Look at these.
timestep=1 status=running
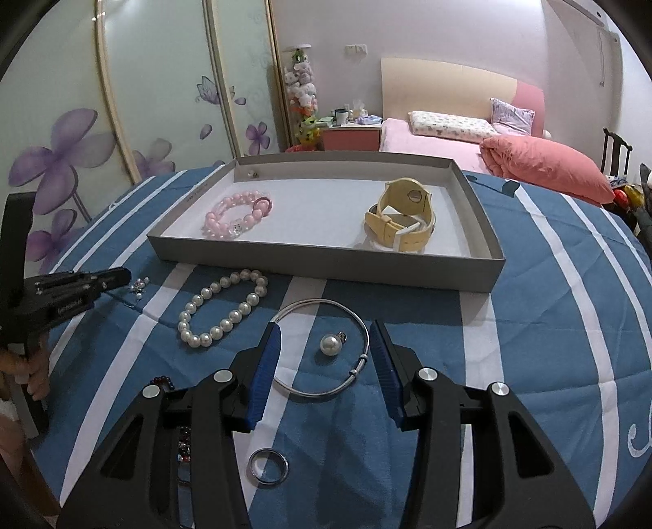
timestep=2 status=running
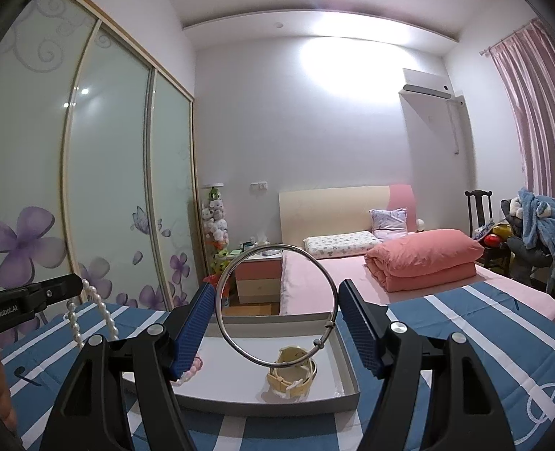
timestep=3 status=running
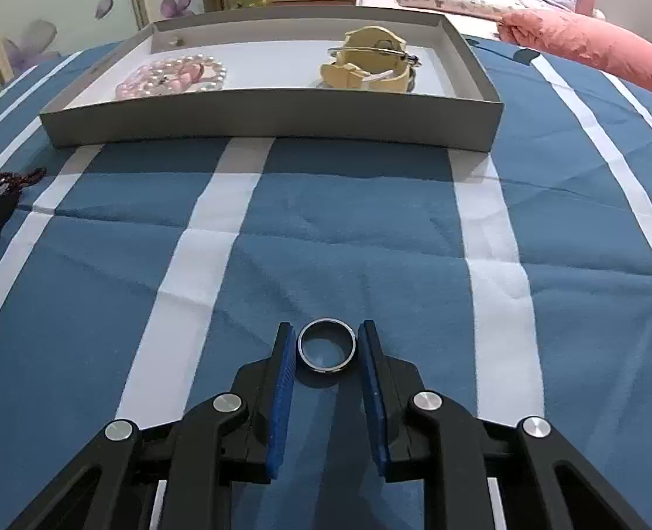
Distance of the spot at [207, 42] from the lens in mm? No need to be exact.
323
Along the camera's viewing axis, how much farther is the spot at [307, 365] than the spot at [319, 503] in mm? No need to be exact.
26
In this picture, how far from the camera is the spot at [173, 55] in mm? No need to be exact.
315
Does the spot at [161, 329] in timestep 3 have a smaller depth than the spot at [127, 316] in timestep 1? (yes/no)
yes
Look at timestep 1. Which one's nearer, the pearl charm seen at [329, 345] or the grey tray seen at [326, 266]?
pearl charm
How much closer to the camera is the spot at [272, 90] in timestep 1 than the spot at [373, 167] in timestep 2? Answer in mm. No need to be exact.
474
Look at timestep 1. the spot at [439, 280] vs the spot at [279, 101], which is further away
spot at [279, 101]
